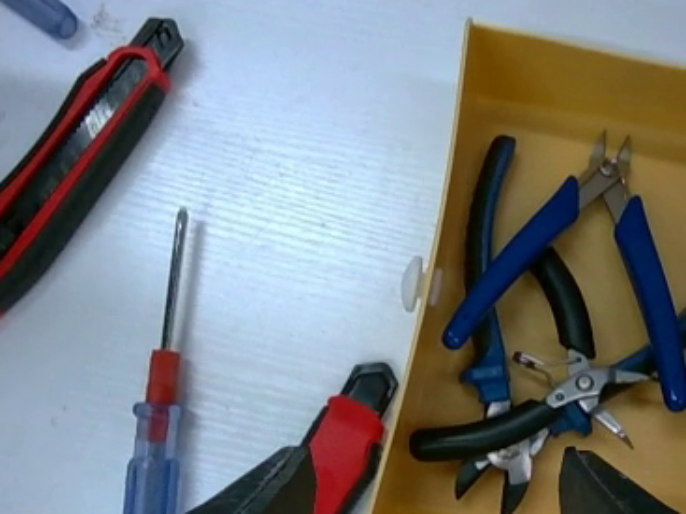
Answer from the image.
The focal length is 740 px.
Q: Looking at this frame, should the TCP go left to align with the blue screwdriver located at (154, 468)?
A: Yes.
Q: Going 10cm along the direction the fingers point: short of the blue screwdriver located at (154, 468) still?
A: No.
